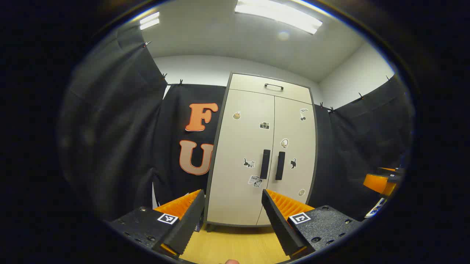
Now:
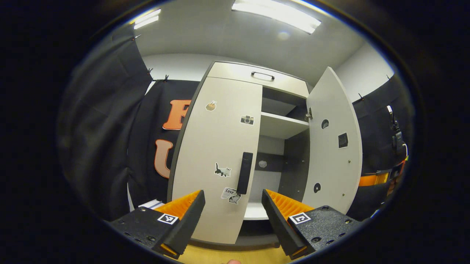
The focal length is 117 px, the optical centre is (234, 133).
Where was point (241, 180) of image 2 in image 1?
[263, 169]
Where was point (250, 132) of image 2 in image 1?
[267, 135]
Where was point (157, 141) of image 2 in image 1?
[181, 142]
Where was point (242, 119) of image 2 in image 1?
[261, 125]
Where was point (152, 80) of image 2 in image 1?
[167, 84]
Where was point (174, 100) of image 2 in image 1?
[193, 104]
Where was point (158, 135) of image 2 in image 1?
[181, 136]
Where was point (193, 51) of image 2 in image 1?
[199, 52]
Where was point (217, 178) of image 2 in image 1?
[245, 169]
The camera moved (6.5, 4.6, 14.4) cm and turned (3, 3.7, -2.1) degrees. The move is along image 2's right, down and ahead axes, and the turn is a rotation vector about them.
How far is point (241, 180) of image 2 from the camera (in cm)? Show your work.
Match in image 1: (263, 169)
Lens distortion: too large to triangulate
Depth ~ 31.5 cm
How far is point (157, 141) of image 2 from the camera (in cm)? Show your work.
Match in image 1: (181, 142)
Lens distortion: too large to triangulate
Depth ~ 77.4 cm
